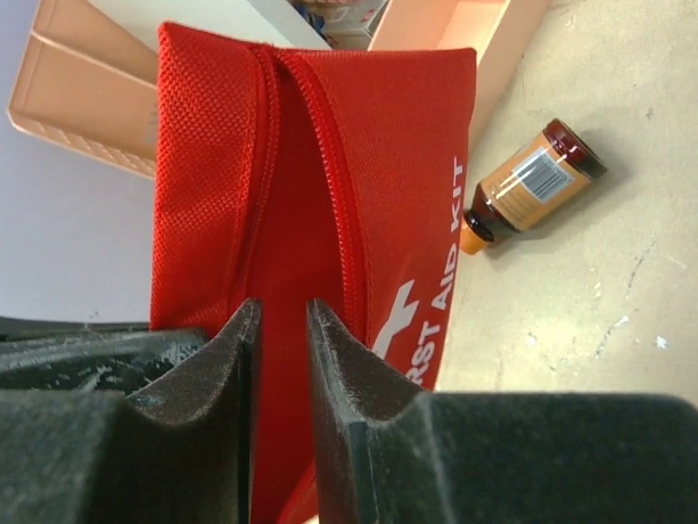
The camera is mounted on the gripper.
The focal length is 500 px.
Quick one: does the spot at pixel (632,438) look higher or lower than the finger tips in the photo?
The spot at pixel (632,438) is lower in the photo.
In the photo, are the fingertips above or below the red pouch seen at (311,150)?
In the photo, the fingertips are below the red pouch seen at (311,150).
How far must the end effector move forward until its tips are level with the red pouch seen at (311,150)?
1.1 in in the pointing direction.
